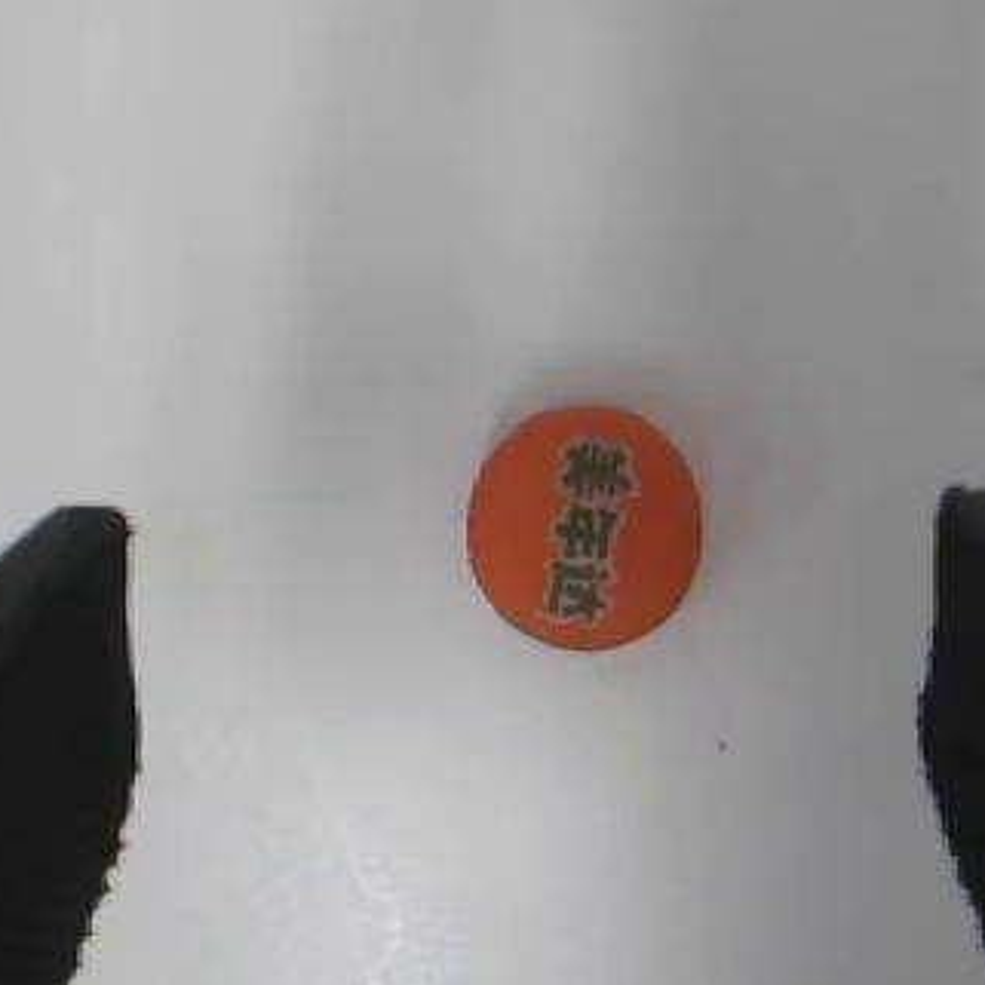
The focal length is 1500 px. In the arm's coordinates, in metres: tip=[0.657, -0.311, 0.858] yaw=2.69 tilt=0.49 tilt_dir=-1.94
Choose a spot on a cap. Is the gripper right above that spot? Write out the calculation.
Cap: pixel (590, 523)
Spot straight below the gripper: (546, 559)
Gap right in the image: about 0.005 m
Gap up in the image: about 0.004 m
Image right, in the arm's axes = (cos(yaw), sin(yaw)) = (cos(2.69), sin(2.69)) = (-0.900, 0.436)
Image up, in the arm's axes = (-sin(yaw), cos(yaw)) = (-0.436, -0.900)
Move = gap right * image right + gap up * image up = 0.005 * (-0.900, 0.436) + 0.004 * (-0.436, -0.900) = (-0.006, -0.001) m
New position = tip + move = (0.657, -0.311) + (-0.006, -0.001) = (0.651, -0.312) m
Length of the move = sqrt((-0.006)^2 + (-0.001)^2) = 0.006 m
Lined up (within 0.02 m)? 0.006 < 0.02, so yes
